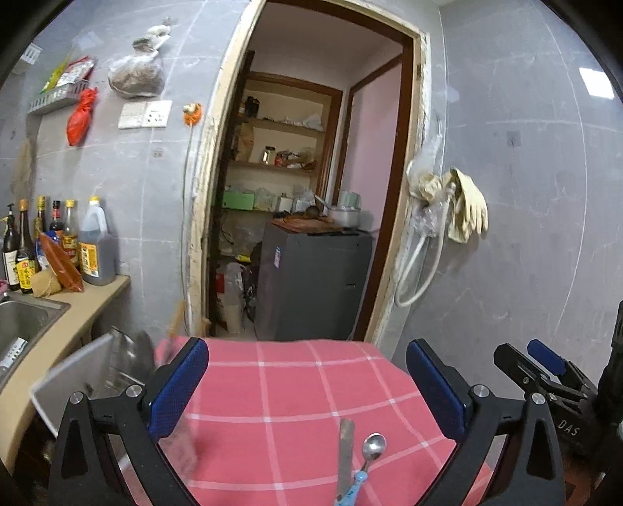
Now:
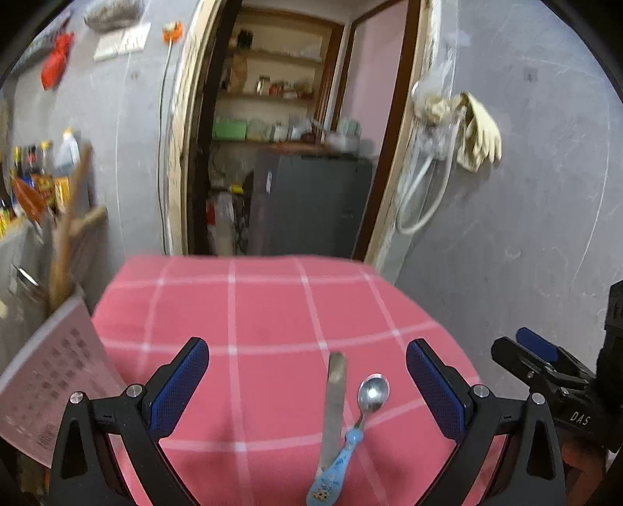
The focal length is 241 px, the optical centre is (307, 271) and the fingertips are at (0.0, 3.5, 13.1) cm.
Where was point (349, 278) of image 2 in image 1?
[355, 360]
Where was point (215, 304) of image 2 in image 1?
[249, 384]
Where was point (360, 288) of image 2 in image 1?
[364, 367]
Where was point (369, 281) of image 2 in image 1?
[370, 360]
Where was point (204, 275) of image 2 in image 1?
[237, 360]
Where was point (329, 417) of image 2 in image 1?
[342, 465]
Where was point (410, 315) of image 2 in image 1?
[404, 387]
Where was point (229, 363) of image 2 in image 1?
[264, 428]
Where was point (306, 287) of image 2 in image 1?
[320, 369]
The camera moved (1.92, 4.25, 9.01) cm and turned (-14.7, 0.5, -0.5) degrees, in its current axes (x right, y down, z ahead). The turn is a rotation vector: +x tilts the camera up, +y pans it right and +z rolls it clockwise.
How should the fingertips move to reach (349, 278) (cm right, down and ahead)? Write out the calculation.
In image 1: (355, 360)
Lens distortion: too large to triangulate
Depth ≈ 36.7 cm
Right of the camera = (x − centre x) × depth ÷ focal length = (349 − 307) × 36.7 ÷ 241 = 6.4 cm
Down from the camera = (y − centre y) × depth ÷ focal length = (278 − 271) × 36.7 ÷ 241 = 1.1 cm
From the fingertips = (right, down, depth) − fingertips = (6.4, 1.1, 36.7) − (0.0, 3.5, 13.1) = (6.4, -2.4, 23.6) cm
Would closing now pinch that exact spot? no
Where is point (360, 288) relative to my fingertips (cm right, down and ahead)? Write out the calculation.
In image 1: (364, 367)
Lens distortion: too large to triangulate
Depth ≈ 35.4 cm
Right of the camera = (x − centre x) × depth ÷ focal length = (360 − 307) × 35.4 ÷ 241 = 7.8 cm
Down from the camera = (y − centre y) × depth ÷ focal length = (288 − 271) × 35.4 ÷ 241 = 2.5 cm
From the fingertips = (right, down, depth) − fingertips = (7.8, 2.5, 35.4) − (0.0, 3.5, 13.1) = (7.8, -1.0, 22.3) cm
Would closing now pinch that exact spot? no
